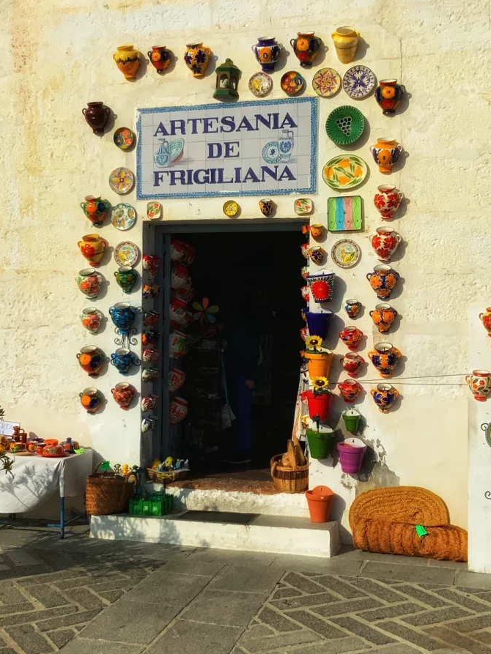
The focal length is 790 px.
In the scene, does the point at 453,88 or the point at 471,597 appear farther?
the point at 453,88

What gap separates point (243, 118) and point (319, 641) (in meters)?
4.09

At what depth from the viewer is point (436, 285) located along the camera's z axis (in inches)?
242

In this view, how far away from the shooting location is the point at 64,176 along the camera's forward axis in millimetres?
7009

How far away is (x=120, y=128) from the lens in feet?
22.5

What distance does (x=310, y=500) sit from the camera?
6.21 m

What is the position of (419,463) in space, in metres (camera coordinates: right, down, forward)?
(1.35, 1.06, 6.16)

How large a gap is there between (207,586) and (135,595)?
490 millimetres

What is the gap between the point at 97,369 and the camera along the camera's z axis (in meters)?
6.88

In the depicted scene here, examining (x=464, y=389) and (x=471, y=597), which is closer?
(x=471, y=597)

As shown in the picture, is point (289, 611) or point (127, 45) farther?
point (127, 45)

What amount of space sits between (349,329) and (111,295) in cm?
211

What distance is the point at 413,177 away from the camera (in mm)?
6184

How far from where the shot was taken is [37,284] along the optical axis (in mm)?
7104

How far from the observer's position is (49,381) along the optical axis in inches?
279

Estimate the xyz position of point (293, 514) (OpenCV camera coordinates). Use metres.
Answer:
(0.39, 1.52, 6.45)

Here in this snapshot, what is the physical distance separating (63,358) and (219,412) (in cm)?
190

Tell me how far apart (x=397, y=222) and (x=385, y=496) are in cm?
213

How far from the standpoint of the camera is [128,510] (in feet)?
21.5

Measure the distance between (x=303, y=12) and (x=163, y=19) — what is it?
122 cm

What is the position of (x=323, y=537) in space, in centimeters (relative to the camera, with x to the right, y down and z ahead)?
(58, 158, 594)
